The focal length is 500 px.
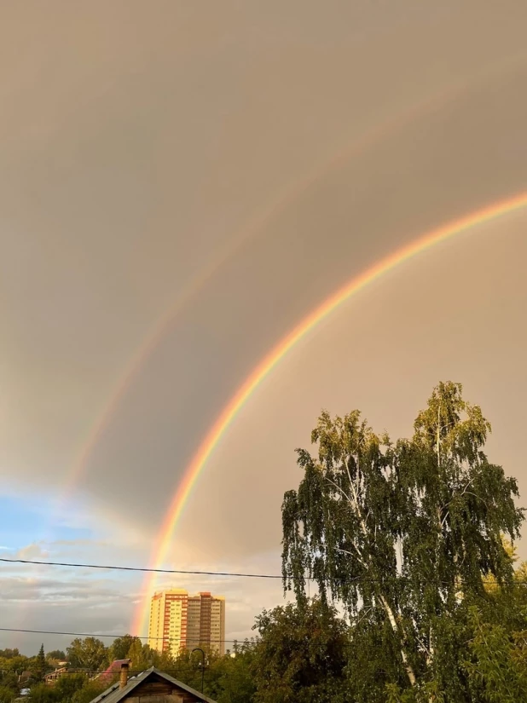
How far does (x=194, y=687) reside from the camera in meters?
41.2

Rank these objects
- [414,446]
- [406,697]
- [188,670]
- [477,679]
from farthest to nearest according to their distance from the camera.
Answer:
[188,670]
[414,446]
[406,697]
[477,679]

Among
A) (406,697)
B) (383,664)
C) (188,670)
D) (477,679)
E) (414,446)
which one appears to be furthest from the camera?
(188,670)

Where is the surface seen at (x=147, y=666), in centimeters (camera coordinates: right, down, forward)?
(-1420, 3848, 6038)

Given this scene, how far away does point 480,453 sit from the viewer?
18953mm

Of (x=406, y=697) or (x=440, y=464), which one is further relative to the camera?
(x=440, y=464)

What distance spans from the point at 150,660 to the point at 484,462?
67824 millimetres

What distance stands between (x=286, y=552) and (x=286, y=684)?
6721 millimetres

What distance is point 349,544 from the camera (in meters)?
19.7

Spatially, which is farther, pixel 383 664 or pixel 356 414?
pixel 356 414

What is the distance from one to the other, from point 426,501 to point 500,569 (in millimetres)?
3282

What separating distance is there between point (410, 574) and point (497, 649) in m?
8.11

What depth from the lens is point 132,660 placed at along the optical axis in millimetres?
69375

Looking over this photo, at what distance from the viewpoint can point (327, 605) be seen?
19328 mm

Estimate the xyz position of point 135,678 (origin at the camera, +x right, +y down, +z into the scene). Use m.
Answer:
(-5.89, 15.02, 22.70)

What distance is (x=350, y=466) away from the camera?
21.0 metres

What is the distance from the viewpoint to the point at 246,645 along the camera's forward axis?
37375 mm

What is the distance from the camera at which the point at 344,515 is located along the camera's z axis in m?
19.4

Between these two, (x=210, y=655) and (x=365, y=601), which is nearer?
(x=365, y=601)

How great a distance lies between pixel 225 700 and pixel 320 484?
2275 centimetres

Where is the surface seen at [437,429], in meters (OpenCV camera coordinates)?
(7.12, 3.20, 20.20)

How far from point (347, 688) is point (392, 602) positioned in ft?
19.1

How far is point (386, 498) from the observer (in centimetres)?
1906
